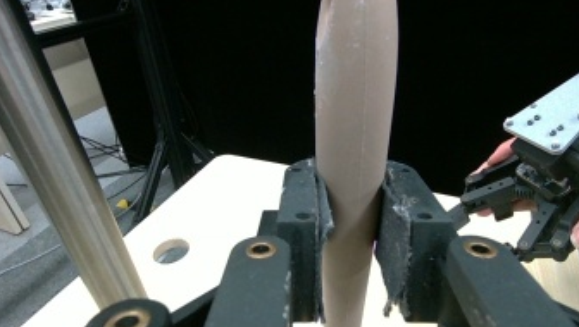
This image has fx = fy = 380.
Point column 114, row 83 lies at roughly 138.4cm from the camera.
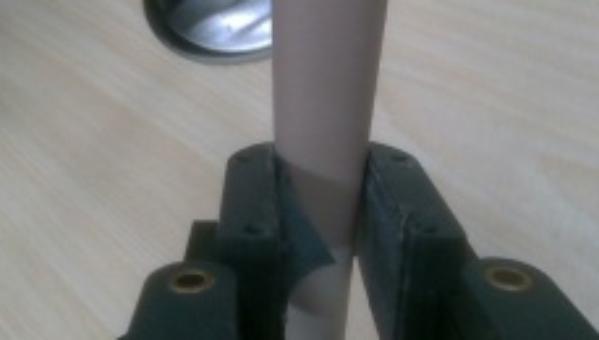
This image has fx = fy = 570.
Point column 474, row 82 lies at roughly 22.6cm from the camera.
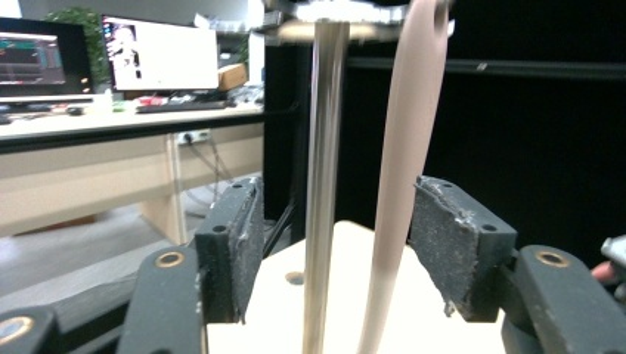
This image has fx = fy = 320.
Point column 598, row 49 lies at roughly 83.7cm from the camera.
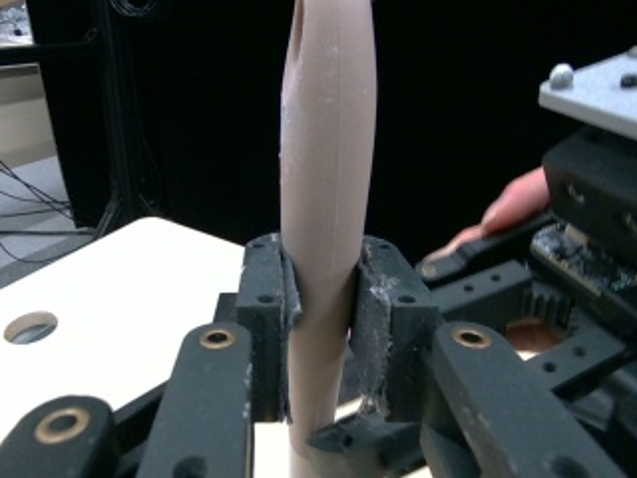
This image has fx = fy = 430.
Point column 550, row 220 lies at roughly 16.4cm from the camera.
